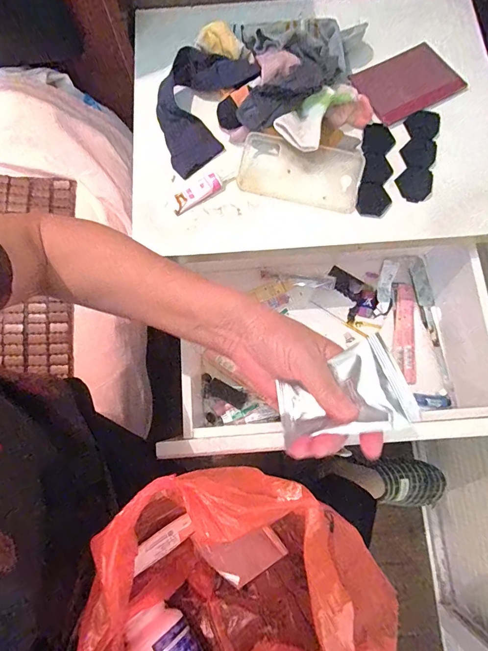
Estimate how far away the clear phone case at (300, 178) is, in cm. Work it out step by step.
Opposite edges: (240, 159), (360, 185)
Real size ≈ 17.2 cm
Size in pixels = sqrt((360 - 240)^2 + (185 - 159)^2) = 123 px
Focal length ≈ 370 px
Depth = focal length * real size / size in pixels = 370 * 17.2 / 123 = 51.7 cm
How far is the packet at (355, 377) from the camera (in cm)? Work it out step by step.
Opposite edges: (278, 409), (410, 387)
Real size ≈ 10.0 cm
Size in pixels = sqrt((410 - 278)^2 + (409 - 387)^2) = 134 px
Depth = focal length * real size / size in pixels = 370 * 10.0 / 134 = 27.6 cm
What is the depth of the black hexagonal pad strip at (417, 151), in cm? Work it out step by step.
Opposite edges: (423, 110), (411, 202)
Real size ≈ 13.2 cm
Size in pixels = sqrt((423 - 411)^2 + (202 - 110)^2) = 93 px
Depth = focal length * real size / size in pixels = 370 * 13.2 / 93 = 52.5 cm
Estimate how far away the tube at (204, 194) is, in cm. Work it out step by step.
Opposite edges: (174, 210), (234, 176)
Real size ≈ 9.7 cm
Size in pixels = sqrt((234 - 174)^2 + (210 - 176)^2) = 69 px
Depth = focal length * real size / size in pixels = 370 * 9.7 / 69 = 52.0 cm
